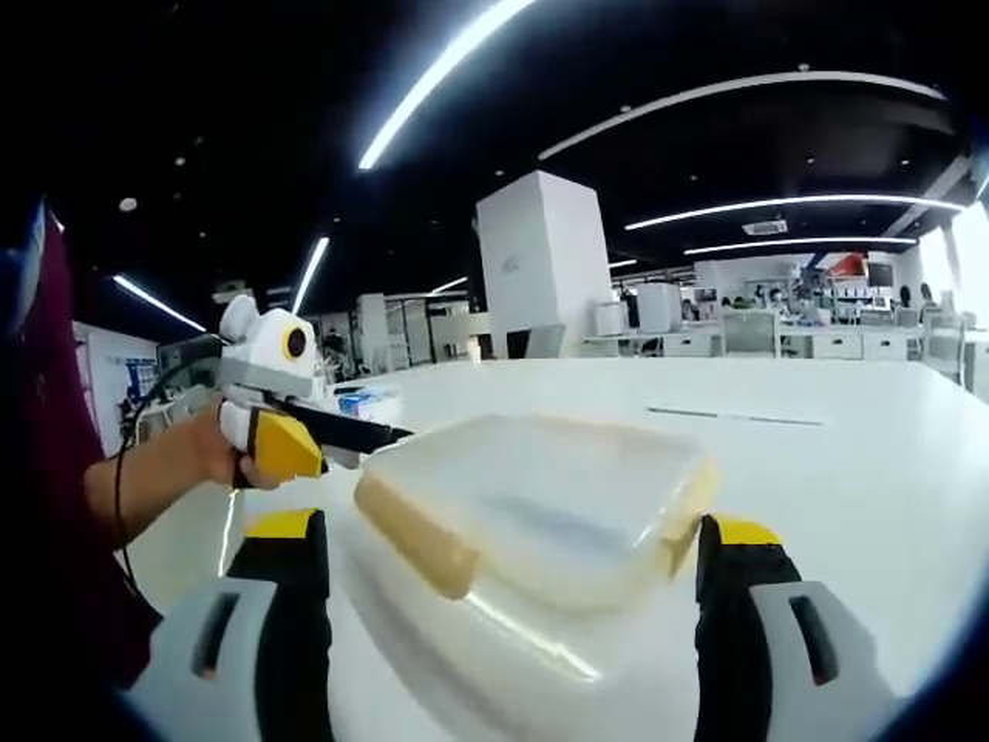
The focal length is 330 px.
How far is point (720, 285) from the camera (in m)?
5.668
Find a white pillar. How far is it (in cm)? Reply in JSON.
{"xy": [541, 231], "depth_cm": 314.7}
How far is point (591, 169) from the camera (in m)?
3.302
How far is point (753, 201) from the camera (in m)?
3.320
